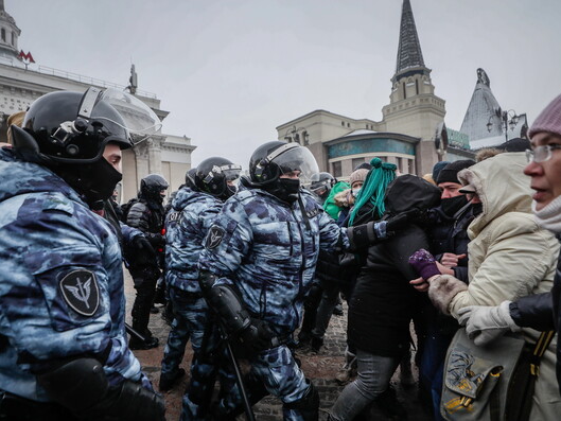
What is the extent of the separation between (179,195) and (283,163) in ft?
5.84

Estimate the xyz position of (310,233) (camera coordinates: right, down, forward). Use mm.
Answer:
(229, 184, 2500)

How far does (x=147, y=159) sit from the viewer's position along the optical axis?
3094cm

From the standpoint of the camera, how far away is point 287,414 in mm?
2196

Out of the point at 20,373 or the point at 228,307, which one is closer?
the point at 20,373

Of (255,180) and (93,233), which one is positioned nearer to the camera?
(93,233)

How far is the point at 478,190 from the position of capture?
190cm

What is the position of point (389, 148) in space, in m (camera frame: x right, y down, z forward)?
(13.28, -7.52, 39.29)

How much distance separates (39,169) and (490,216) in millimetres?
2232

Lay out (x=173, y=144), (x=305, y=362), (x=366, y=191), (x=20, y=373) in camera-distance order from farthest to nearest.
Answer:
(x=173, y=144), (x=305, y=362), (x=366, y=191), (x=20, y=373)

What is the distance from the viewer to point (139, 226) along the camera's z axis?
15.4 ft

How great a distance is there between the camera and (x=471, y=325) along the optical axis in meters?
1.72

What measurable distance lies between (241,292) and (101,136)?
1431 mm

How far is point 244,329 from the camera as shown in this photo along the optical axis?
2044mm

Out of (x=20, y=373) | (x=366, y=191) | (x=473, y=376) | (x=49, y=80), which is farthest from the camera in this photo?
(x=49, y=80)

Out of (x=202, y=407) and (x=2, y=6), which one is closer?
(x=202, y=407)

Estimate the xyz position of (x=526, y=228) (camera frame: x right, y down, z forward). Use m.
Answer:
(1.26, 0.09, 1.69)

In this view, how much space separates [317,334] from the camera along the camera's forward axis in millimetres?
4356

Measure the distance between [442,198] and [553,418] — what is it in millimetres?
1514

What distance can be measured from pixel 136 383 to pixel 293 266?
1.34 metres

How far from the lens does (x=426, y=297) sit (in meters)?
2.63

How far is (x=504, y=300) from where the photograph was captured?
169 centimetres

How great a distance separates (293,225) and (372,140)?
39.1m
